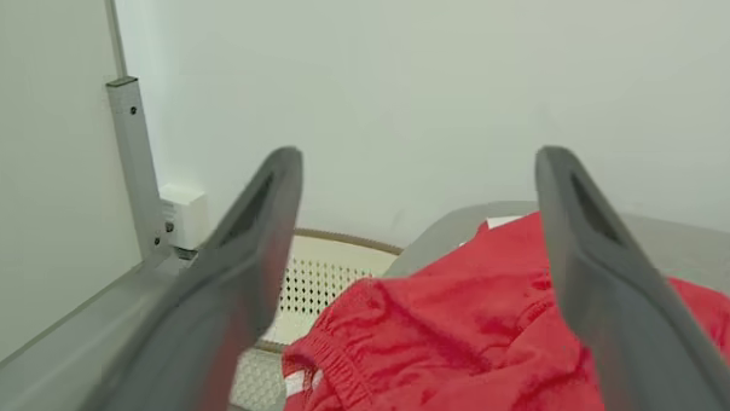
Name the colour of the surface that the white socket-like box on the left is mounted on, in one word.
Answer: White
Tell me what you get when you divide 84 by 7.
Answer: Dividing 84 by 7 gives 12.
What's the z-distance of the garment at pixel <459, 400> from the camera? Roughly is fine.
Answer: 0.28 meters
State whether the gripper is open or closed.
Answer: The gripper is open.
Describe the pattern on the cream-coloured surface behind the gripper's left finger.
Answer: rows of small holes
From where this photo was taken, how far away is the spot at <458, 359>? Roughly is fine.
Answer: 0.32 meters
